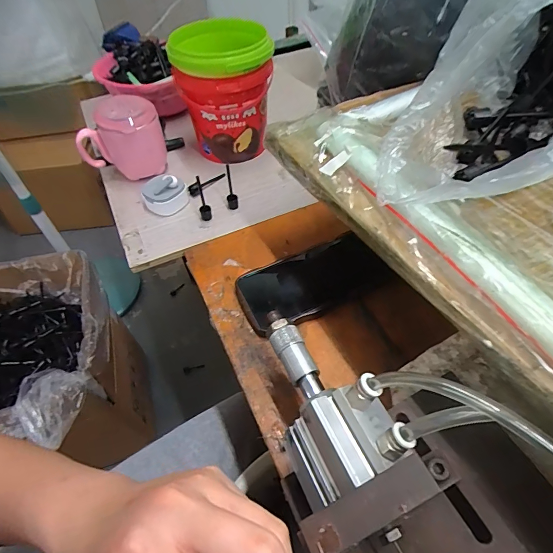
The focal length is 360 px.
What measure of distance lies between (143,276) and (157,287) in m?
0.069

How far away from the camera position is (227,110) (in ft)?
1.597

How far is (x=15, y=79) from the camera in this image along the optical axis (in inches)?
55.23

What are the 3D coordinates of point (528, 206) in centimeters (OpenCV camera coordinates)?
(17.7, -4.9, 25.6)

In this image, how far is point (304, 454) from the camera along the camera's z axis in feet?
0.756

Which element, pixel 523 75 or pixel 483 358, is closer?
pixel 483 358

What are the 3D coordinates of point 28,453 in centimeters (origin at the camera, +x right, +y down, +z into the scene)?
(-18.1, 12.9, 26.6)

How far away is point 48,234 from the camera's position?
3.654 ft

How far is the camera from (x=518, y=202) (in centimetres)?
26.0

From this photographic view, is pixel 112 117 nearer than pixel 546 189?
No

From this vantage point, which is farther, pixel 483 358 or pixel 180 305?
pixel 180 305

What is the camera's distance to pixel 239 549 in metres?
0.139

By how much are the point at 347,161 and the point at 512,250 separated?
13.2cm

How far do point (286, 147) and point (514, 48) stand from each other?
0.652 feet

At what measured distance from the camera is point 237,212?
0.486 m

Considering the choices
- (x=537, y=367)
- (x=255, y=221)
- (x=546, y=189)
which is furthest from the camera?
(x=255, y=221)

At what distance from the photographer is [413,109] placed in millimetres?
209

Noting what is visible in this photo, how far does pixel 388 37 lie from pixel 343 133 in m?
0.151

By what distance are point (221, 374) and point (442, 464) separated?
3.176 ft

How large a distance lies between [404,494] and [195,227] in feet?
1.230

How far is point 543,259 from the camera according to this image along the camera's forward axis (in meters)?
0.225

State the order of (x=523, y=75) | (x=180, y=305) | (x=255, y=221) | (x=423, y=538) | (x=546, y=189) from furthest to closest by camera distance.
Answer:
1. (x=180, y=305)
2. (x=255, y=221)
3. (x=523, y=75)
4. (x=546, y=189)
5. (x=423, y=538)

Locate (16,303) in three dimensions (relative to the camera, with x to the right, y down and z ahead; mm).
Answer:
(-615, 64, 862)
